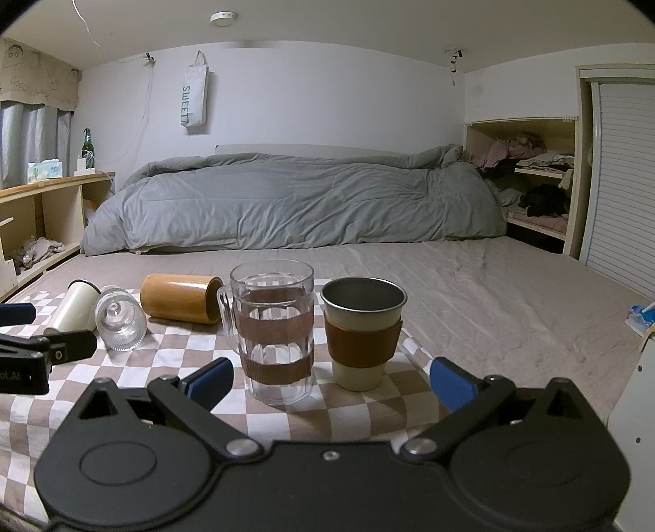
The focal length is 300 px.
(1) Compare the depth of the surface at (362,474) and the surface at (542,64); which is closer to the camera?
(a) the surface at (362,474)
(b) the surface at (542,64)
Solution: a
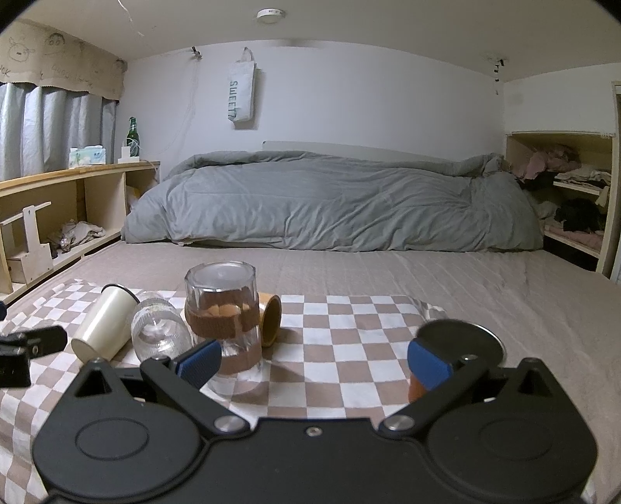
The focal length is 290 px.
(2) Compare the depth of the surface at (373,362) and the surface at (122,82); which is closer to the camera?
(a) the surface at (122,82)
(b) the surface at (373,362)
Solution: b
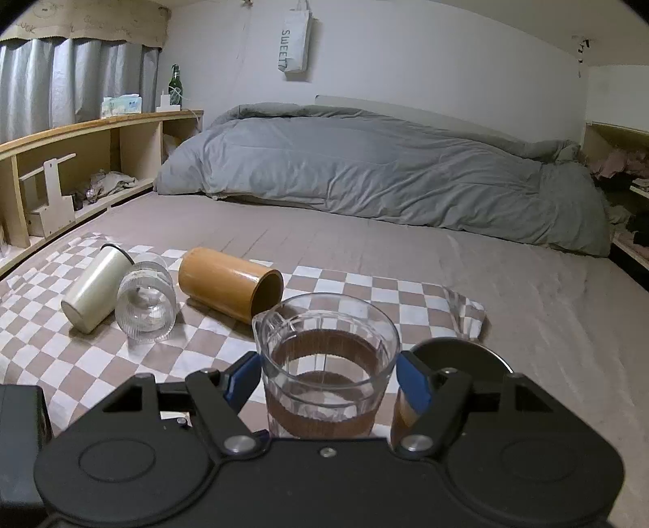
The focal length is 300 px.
(3) Compare the depth of the surface at (566,244) and the surface at (471,79); which is closer to the camera?
(a) the surface at (471,79)
(b) the surface at (566,244)
Solution: b
